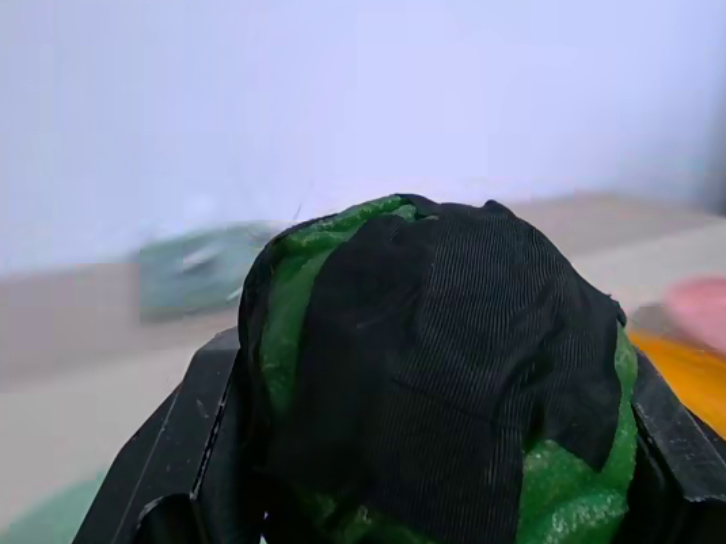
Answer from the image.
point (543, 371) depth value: 0.062 m
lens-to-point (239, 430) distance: 0.070 m
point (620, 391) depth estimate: 0.066 m
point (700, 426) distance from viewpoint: 0.068 m
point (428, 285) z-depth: 0.063 m
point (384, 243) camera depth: 0.070 m
